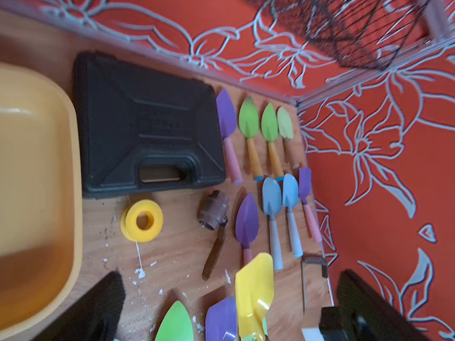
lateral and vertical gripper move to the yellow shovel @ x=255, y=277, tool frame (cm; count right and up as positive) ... (4, -19)
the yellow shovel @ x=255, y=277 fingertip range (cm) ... 24
